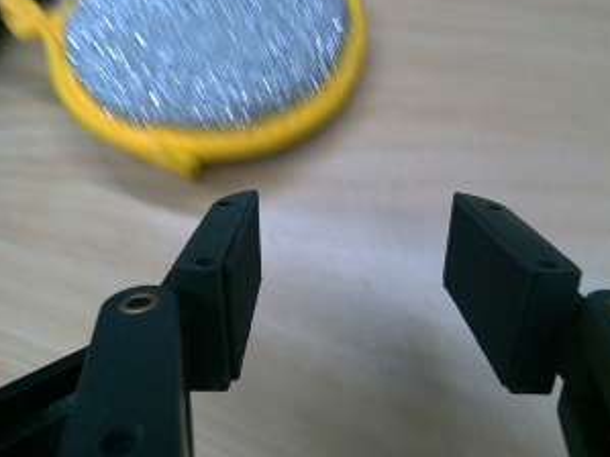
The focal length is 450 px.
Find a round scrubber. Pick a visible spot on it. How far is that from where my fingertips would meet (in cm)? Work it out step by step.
Where the fingertips would meet: at (352, 237), depth ≈ 11.2 cm
Round scrubber: at (205, 56), depth ≈ 15.4 cm
Forward = object depth - fingertip depth = 15.4 - 11.2 = 4.2 cm
Right of the fingertips ≈ -4.8 cm
Down from the fingertips ≈ -6.1 cm
Straight-line distance = sqrt(forward^2 + right^2 + down^2) = sqrt(4.2^2 + (-4.8)^2 + (-6.1)^2) = 8.8 cm
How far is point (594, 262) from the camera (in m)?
0.14
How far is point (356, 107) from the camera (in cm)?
17.3
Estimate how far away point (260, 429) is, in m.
0.12
